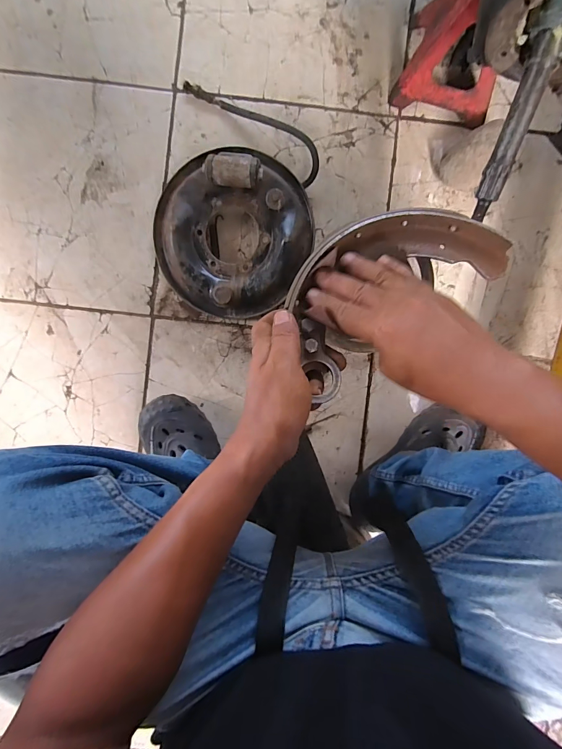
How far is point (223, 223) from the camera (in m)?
0.555
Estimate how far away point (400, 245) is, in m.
0.290
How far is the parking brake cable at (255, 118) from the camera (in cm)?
62.0
